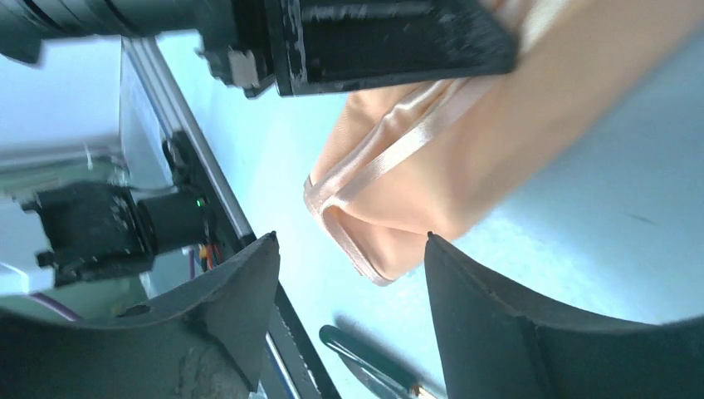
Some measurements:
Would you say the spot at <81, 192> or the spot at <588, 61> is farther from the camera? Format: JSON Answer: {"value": "spot at <81, 192>"}
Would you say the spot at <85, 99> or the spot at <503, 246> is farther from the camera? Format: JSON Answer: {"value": "spot at <85, 99>"}
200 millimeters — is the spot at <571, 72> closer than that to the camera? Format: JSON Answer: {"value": true}
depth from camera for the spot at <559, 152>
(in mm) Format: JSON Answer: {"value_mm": 136}
